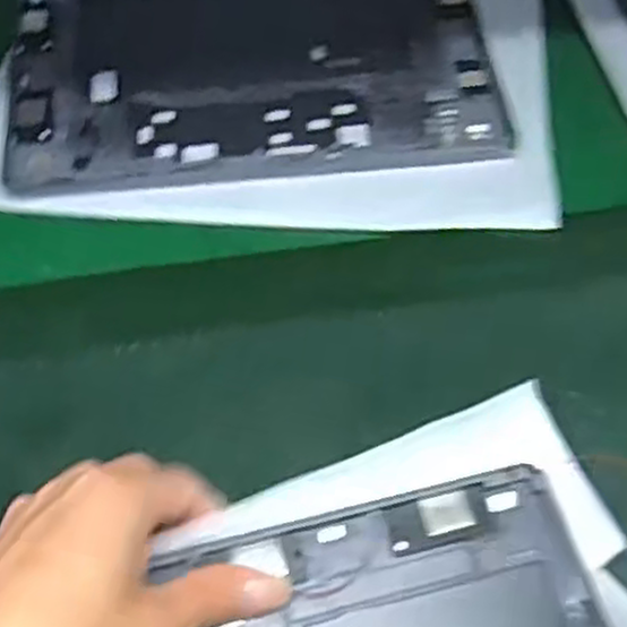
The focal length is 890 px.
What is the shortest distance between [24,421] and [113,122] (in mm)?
177

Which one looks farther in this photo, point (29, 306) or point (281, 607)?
point (29, 306)

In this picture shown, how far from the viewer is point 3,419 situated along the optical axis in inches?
13.96

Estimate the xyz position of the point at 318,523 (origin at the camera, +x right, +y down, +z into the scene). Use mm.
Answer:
(2, 77, 320)

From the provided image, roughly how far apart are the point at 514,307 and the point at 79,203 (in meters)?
0.210

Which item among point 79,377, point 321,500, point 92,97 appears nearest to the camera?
point 321,500

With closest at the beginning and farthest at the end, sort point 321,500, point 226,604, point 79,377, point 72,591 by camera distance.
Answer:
point 72,591
point 226,604
point 321,500
point 79,377

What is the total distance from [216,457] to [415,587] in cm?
10.2

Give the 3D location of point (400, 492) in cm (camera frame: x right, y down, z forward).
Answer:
(3.2, 6.7, 32.9)

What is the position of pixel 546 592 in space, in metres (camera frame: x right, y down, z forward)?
(0.083, 0.100, 0.315)

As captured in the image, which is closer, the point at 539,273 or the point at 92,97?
the point at 539,273

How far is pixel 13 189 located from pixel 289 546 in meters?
0.231

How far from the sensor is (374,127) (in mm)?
460

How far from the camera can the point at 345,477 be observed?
12.91 inches

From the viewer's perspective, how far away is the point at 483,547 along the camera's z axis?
32.2 cm

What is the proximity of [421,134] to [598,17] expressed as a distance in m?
0.133

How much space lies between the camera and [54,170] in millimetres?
439

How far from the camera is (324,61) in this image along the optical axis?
48.6 centimetres

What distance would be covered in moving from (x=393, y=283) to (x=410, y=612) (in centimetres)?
14.9

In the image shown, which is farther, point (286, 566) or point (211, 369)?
point (211, 369)

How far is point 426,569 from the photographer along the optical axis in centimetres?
31.8

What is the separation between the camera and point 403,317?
0.396m

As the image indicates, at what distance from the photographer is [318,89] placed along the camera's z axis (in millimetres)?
475
